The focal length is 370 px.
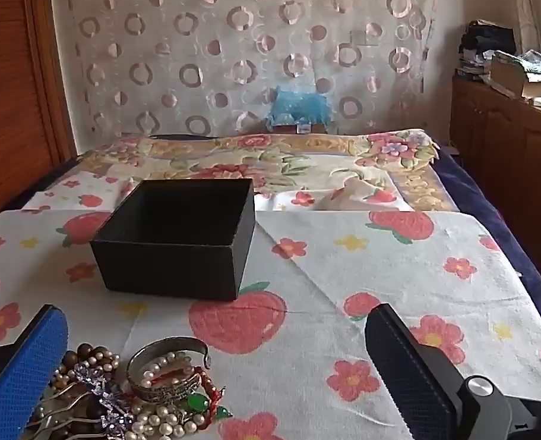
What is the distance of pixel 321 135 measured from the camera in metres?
1.447

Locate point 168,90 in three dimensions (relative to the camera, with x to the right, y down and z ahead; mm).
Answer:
(-603, -787, 2065)

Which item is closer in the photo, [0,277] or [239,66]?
[0,277]

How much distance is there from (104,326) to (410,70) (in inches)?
84.15

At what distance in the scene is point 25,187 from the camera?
110.7 cm

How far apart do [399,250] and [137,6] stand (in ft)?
7.014

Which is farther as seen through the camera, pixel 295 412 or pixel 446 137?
pixel 446 137

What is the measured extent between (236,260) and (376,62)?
1.986 metres

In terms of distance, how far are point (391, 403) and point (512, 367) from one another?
0.106 meters

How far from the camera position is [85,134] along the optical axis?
220.2cm

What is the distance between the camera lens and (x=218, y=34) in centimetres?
189.5

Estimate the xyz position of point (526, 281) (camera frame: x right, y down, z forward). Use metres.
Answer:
(0.605, 0.145, 0.693)

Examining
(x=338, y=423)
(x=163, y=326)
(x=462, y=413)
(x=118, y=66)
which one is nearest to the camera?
(x=462, y=413)

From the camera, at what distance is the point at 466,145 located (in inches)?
73.85

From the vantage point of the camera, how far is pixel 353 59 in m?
1.938

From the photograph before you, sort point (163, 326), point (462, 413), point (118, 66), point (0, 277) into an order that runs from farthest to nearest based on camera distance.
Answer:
point (118, 66) > point (0, 277) > point (163, 326) > point (462, 413)

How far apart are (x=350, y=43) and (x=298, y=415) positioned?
2077mm

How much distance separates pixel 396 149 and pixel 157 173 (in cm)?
90.2

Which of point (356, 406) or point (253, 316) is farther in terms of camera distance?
point (253, 316)

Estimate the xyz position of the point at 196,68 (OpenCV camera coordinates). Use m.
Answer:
(-0.420, -0.896, 1.996)

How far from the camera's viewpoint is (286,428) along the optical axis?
20.0cm

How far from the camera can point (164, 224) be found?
15.73 inches

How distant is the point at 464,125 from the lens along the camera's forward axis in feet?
6.189
